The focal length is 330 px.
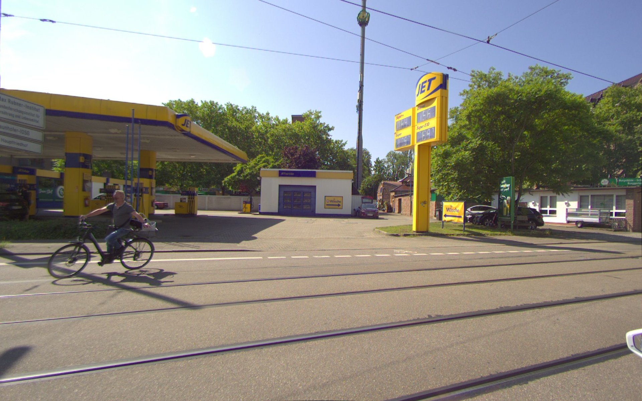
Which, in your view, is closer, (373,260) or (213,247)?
(373,260)

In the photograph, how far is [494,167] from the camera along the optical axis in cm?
2208

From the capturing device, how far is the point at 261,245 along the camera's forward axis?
1183 cm

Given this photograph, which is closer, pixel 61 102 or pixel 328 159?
pixel 61 102

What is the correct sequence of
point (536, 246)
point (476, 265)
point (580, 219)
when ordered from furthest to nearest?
point (580, 219), point (536, 246), point (476, 265)

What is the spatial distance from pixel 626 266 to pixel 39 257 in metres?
15.3

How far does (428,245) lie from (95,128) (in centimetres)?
1757

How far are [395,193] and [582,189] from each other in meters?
28.7

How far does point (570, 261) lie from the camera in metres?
9.45

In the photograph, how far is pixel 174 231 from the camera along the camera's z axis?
1443cm

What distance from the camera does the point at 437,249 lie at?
38.5 feet

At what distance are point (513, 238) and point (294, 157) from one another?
34136 mm

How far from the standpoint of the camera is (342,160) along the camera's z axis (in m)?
56.5

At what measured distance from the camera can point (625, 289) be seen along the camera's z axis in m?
6.31

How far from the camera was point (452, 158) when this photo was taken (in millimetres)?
21161

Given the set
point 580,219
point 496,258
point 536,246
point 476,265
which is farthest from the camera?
point 580,219

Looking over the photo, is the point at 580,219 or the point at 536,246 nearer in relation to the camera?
the point at 536,246

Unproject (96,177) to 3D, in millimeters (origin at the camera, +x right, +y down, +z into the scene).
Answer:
(-26734, -2888, 38787)

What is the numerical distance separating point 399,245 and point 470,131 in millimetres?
14609

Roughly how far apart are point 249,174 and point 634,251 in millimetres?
37789

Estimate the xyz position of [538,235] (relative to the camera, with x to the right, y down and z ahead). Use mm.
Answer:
(11792, 1725, 18038)

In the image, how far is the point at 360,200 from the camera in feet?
122

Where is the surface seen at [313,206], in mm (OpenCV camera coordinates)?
(-1052, 308, 33444)
